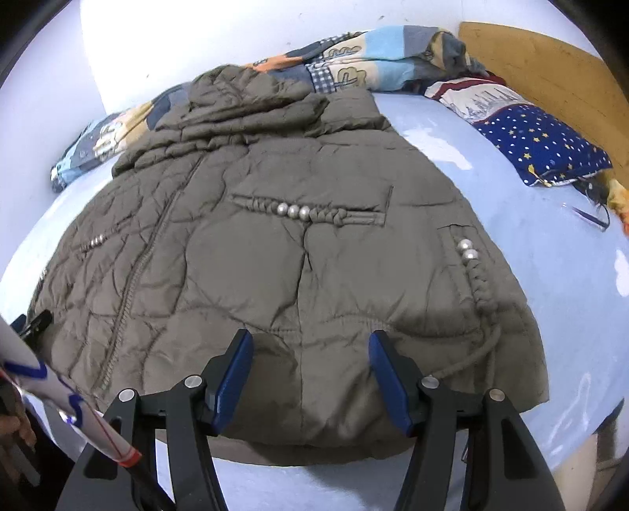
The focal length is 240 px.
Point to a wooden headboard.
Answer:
(550, 66)

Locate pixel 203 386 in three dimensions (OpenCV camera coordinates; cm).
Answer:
(-3.6, 3.9, 6.8)

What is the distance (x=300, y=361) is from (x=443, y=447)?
0.081 m

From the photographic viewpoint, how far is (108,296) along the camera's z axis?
14.7 cm

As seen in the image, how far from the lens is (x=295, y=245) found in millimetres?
157

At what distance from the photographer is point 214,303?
5.32 inches

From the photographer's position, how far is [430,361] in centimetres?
9.7

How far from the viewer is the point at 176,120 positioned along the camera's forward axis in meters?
0.294

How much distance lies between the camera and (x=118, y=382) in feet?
0.344

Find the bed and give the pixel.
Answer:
(550, 275)

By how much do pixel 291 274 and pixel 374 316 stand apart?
0.054m

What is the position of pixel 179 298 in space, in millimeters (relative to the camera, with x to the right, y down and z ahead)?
(-86, 19, 139)

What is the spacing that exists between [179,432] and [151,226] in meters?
0.205

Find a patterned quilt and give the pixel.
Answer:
(374, 59)

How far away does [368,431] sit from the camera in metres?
0.088

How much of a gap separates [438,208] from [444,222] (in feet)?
0.049

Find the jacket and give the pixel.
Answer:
(274, 256)

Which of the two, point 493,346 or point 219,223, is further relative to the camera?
point 219,223

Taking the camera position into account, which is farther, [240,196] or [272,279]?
[240,196]

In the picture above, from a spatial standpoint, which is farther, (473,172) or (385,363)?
(473,172)

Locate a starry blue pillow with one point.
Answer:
(542,145)

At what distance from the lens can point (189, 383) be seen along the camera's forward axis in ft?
0.224
